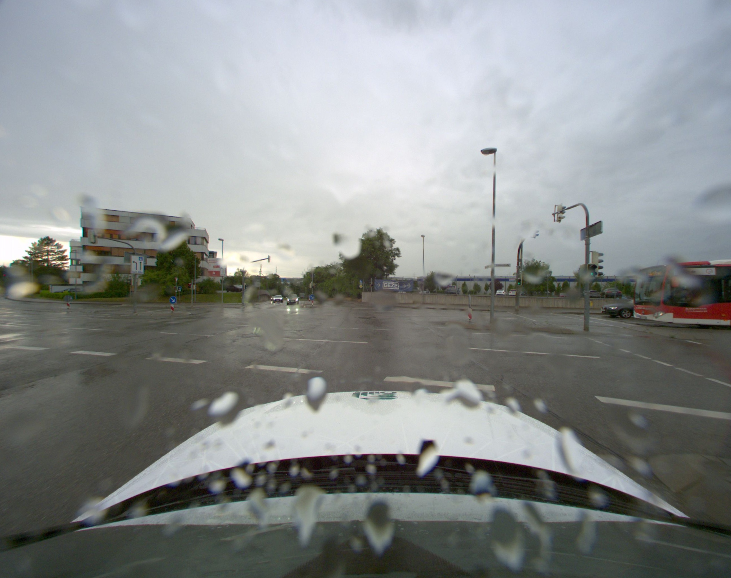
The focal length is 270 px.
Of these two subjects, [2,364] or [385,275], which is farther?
[385,275]

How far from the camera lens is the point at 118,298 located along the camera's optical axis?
152ft

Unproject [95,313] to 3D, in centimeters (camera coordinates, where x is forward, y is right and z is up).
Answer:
(2242, -2256, -209)

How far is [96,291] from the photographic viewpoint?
49.7 metres

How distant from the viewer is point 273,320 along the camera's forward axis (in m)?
16.1

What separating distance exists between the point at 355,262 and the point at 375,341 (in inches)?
1461

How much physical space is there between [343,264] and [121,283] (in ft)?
124

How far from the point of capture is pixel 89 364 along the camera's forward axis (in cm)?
620

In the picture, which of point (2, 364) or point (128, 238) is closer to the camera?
point (2, 364)

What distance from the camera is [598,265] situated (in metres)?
11.4

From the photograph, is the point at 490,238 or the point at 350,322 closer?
the point at 490,238

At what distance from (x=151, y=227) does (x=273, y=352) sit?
205 feet

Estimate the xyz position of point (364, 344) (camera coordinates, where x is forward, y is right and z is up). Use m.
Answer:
(8.05, -0.18, -1.65)

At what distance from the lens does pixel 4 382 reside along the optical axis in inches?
195

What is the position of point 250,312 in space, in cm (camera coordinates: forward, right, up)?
(2250, -991, -205)

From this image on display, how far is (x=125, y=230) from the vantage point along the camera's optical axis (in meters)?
51.4

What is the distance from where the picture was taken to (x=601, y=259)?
1141cm

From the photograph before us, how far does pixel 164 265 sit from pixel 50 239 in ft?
206

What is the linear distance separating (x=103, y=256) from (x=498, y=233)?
66505 millimetres

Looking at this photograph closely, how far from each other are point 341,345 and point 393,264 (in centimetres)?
3481

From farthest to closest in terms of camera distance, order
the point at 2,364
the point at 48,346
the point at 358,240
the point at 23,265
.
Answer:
the point at 23,265, the point at 358,240, the point at 48,346, the point at 2,364

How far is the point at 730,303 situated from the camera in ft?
37.8

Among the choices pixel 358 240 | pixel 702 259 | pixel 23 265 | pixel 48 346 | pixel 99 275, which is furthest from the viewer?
pixel 23 265
